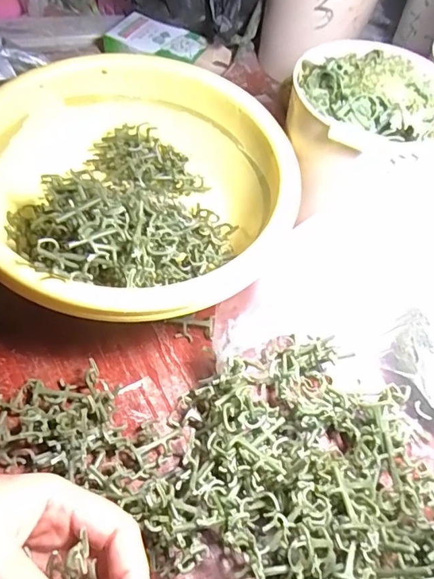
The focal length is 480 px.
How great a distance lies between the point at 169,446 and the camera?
0.989 ft

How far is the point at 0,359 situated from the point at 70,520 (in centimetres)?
14.4

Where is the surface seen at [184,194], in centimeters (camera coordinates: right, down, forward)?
(-2.9, -8.1, 40.6)

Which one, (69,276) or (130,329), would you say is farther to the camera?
(130,329)

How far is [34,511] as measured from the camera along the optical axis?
211 mm

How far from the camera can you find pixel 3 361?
319mm

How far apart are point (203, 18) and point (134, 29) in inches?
2.95

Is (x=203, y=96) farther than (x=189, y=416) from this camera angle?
Yes

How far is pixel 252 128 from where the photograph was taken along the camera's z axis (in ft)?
1.22

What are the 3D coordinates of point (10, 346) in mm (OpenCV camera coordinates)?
(-148, 41, 330)

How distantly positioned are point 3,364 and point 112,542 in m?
0.16

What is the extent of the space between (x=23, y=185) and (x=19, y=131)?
42mm

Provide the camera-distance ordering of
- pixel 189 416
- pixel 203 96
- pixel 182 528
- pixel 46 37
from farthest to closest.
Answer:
pixel 46 37, pixel 203 96, pixel 189 416, pixel 182 528

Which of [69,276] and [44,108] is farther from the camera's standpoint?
[44,108]

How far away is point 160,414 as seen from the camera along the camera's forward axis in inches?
12.37

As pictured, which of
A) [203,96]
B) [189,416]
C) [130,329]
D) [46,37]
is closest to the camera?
[189,416]

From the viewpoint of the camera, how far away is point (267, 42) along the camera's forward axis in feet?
1.73

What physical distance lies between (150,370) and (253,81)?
0.37m

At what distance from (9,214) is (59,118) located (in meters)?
0.09

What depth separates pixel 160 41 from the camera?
0.51 meters

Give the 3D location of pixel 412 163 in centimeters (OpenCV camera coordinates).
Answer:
(12.6, -8.1, 32.2)

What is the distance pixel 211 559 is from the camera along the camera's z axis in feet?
0.90

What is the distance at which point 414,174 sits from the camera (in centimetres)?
32.6
